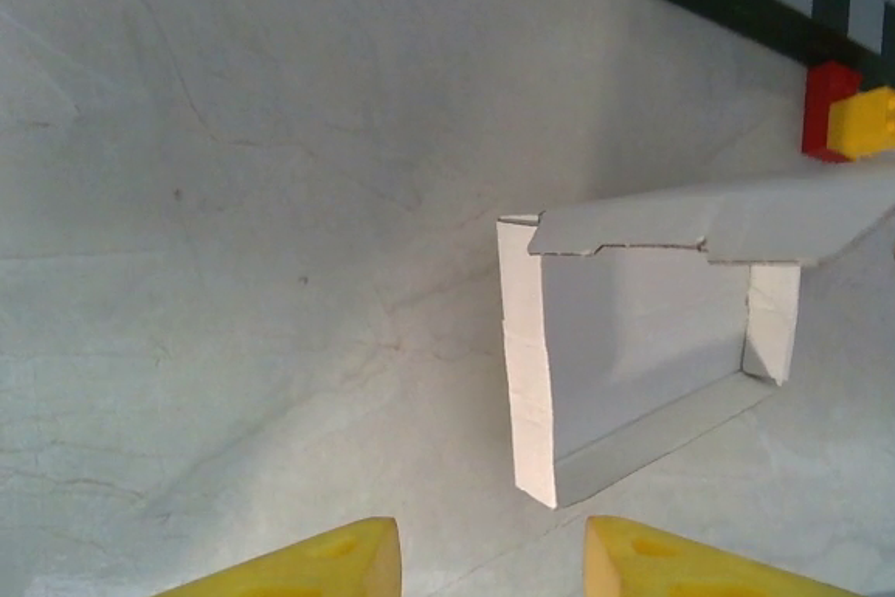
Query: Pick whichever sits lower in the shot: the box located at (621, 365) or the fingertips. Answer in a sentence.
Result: In the shot, the fingertips appear lower than the box located at (621, 365).
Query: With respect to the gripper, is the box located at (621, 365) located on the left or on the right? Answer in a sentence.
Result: I'd say right.
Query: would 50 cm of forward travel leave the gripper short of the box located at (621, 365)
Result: no
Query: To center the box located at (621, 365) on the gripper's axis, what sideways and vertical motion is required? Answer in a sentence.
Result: You'd move 7.0 cm to the right and 9.1 cm down.
